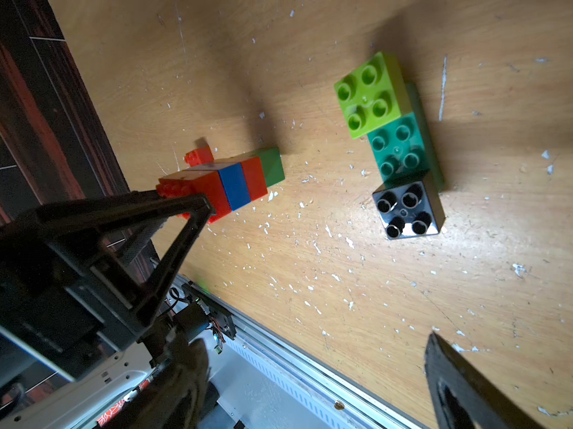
1. depth from camera for the spot at (172, 406)
Around 7.8 centimeters.
2. Which is further off, the spot at (247, 218) or the spot at (530, 341)?
The spot at (247, 218).
3. Please determine whether the spot at (147, 120) is closer to the camera than the spot at (418, 216). True or false?
False.
